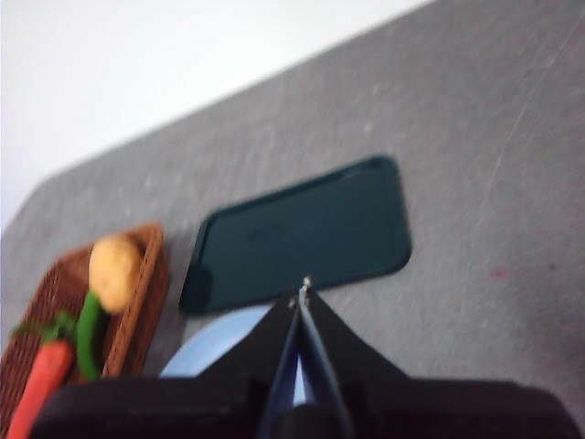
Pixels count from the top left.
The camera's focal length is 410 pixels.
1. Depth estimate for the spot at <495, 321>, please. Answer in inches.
Measured from the camera, the spot at <495, 321> is 12.1 inches away.
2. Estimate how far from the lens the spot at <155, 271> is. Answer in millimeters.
The camera sees the spot at <155, 271> at a depth of 470 millimeters.
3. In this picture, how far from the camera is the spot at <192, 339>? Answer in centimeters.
The distance from the camera to the spot at <192, 339> is 41.0 centimeters.
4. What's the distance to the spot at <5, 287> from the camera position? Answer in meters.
Relative to the camera, the spot at <5, 287> sits at a depth of 0.739 meters.
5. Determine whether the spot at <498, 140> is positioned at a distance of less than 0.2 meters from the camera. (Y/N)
N.
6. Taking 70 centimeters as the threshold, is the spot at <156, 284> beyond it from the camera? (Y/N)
N.
